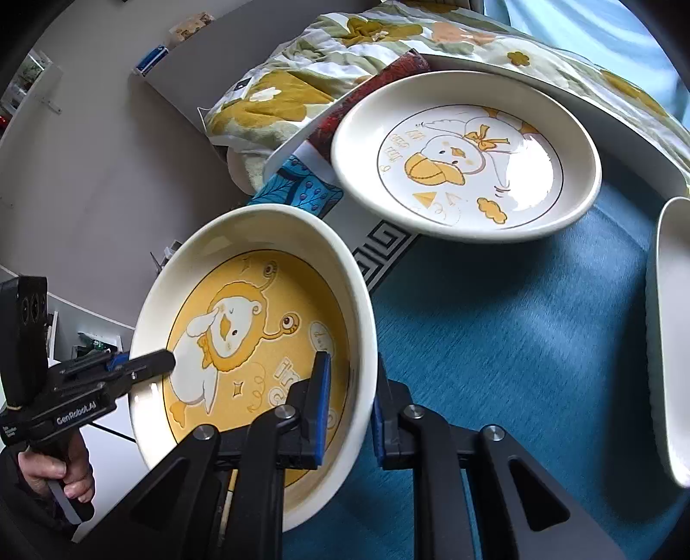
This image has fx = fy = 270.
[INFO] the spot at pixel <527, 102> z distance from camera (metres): 0.115
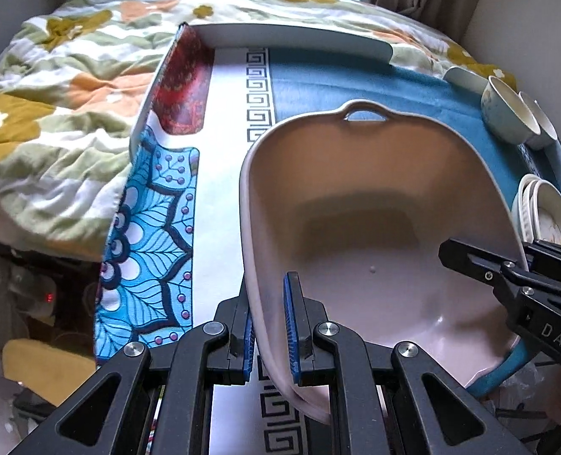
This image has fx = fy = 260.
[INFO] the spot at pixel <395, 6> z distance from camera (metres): 0.927
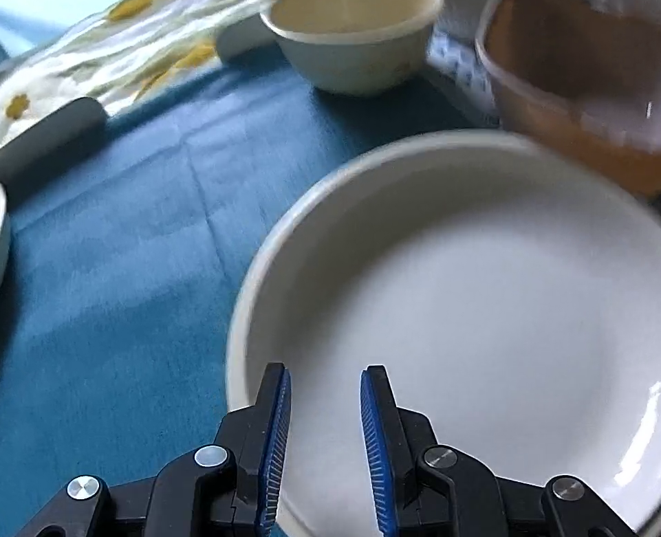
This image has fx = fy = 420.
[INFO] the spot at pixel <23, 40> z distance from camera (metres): 0.943
